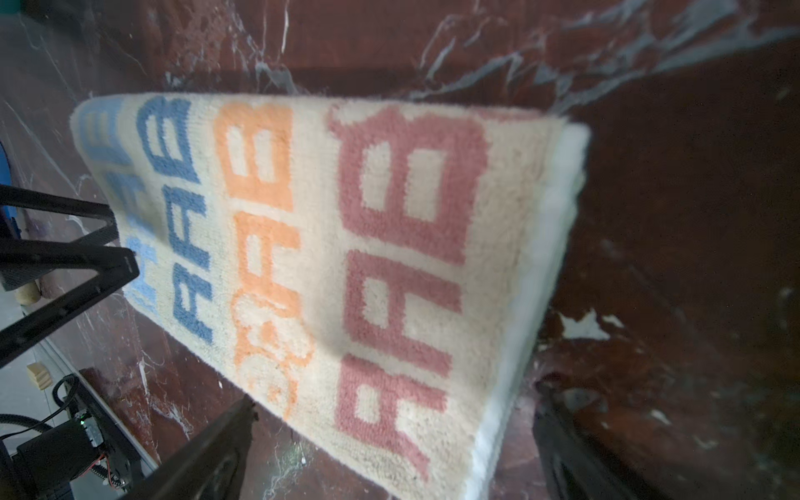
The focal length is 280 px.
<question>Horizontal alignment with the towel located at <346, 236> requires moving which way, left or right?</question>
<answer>Left</answer>
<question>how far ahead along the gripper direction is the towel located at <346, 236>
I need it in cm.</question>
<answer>3 cm</answer>
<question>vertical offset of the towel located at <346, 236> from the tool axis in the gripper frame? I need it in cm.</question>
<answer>Up: 5 cm</answer>
